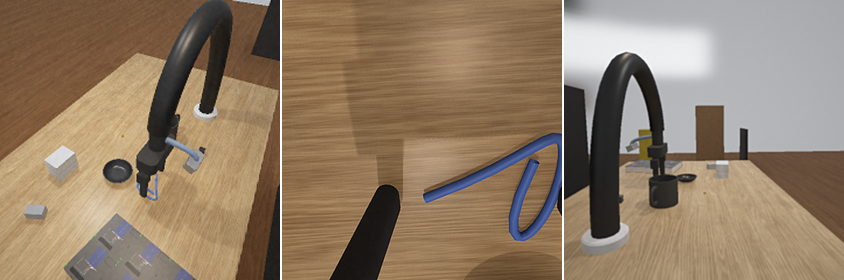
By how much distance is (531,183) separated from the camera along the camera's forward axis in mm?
150

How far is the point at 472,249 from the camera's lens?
0.568ft

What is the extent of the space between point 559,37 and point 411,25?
0.234 ft

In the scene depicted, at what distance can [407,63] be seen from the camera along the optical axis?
0.430 ft

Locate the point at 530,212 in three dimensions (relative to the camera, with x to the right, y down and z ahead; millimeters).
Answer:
(69, 46, 158)

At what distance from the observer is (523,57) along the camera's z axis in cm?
12.3

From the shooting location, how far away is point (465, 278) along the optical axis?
0.184 metres

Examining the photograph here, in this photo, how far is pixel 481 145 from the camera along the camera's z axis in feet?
0.471

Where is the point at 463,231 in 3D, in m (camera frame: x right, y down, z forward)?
(0.027, 0.059, 0.168)

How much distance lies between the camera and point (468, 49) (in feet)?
0.410

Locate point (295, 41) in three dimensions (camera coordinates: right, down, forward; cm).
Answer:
(-5.9, -4.7, 13.3)

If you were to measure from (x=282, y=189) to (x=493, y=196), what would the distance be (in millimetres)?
126

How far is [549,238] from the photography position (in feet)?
0.538

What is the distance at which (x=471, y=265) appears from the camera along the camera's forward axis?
0.586ft
